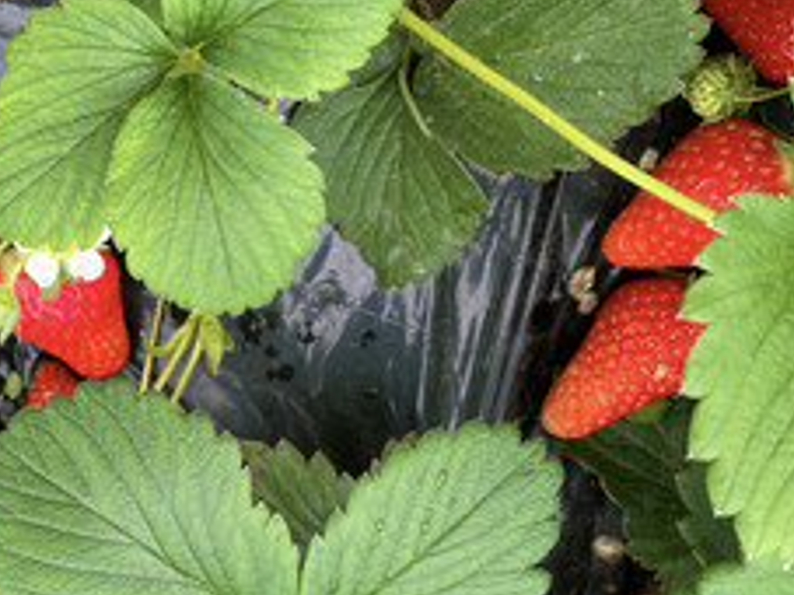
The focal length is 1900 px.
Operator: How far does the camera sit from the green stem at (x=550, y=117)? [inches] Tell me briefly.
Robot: The z-distance from the camera to the green stem at (x=550, y=117) is 12.6 in.
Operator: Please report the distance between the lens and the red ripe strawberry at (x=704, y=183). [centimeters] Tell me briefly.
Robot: The camera is separated from the red ripe strawberry at (x=704, y=183) by 36.3 cm.
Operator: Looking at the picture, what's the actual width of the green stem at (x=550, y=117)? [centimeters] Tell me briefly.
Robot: To fit around the green stem at (x=550, y=117), the fingers should spread 0.3 cm.
